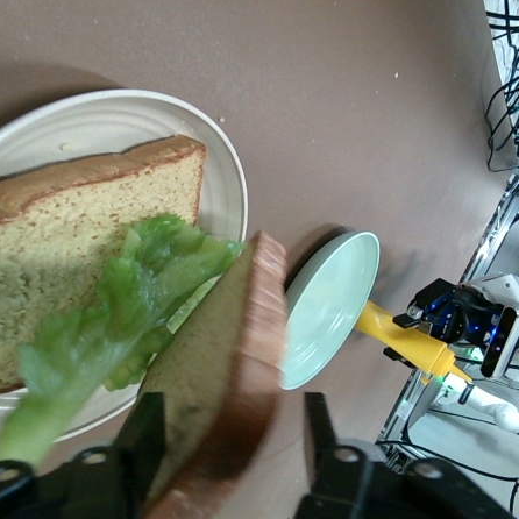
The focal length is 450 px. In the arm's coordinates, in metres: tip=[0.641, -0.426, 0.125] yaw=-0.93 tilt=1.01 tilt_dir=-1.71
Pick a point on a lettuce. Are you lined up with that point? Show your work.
Lettuce: at (104, 341)
Where the gripper would land if lowered vertically: (188, 377)
Error right in the picture ≈ -0.008 m
Error up in the picture ≈ -0.013 m, after correcting for the viewing angle (in raw pixels, the point is above the landing spot)
Picture right, in the arm's axes = (cos(yaw), sin(yaw)) = (cos(-0.93), sin(-0.93)) = (0.598, -0.802)
Picture up, in the arm's axes = (-sin(yaw), cos(yaw)) = (0.802, 0.598)
Move = error right * picture right + error up * picture up = -0.008 * (0.598, -0.802) + (-0.013) * (0.802, 0.598) = (-0.015, -0.001) m
Target = tip + move = (0.641, -0.426) + (-0.015, -0.001) = (0.626, -0.427) m
Distance to move = sqrt((-0.015)^2 + (-0.001)^2) = 0.015 m
Lined up (within 0.02 m)? 0.015 < 0.02, so yes
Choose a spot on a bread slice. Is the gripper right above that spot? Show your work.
Bread slice: at (14, 256)
Where the gripper would land if lowered vertically: (188, 377)
Error right in the picture ≈ -0.019 m
Error up in the picture ≈ 0.033 m
Picture right, in the arm's axes = (cos(yaw), sin(yaw)) = (cos(-0.93), sin(-0.93)) = (0.598, -0.802)
Picture up, in the arm's axes = (-sin(yaw), cos(yaw)) = (0.802, 0.598)
Move = error right * picture right + error up * picture up = -0.019 * (0.598, -0.802) + 0.033 * (0.802, 0.598) = (0.015, 0.035) m
Target = tip + move = (0.641, -0.426) + (0.015, 0.035) = (0.656, -0.391) m
Distance to move = sqrt(0.015^2 + 0.035^2) = 0.038 m
Lined up (within 0.02 m)? 0.038 >= 0.02, so no
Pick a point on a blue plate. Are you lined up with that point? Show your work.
Blue plate: at (329, 291)
Where the gripper would land if lowered vertically: (188, 377)
Error right in the picture ≈ 0.268 m
Error up in the picture ≈ -0.242 m, after correcting for the viewing angle (in raw pixels, the point is above the landing spot)
Picture right, in the arm's axes = (cos(yaw), sin(yaw)) = (cos(-0.93), sin(-0.93)) = (0.598, -0.802)
Picture up, in the arm's axes = (-sin(yaw), cos(yaw)) = (0.802, 0.598)
Move = error right * picture right + error up * picture up = 0.268 * (0.598, -0.802) + (-0.242) * (0.802, 0.598) = (-0.034, -0.360) m
Target = tip + move = (0.641, -0.426) + (-0.034, -0.360) = (0.607, -0.786) m
Distance to move = sqrt((-0.034)^2 + (-0.360)^2) = 0.362 m
Lined up (within 0.02 m)? 0.362 >= 0.02, so no
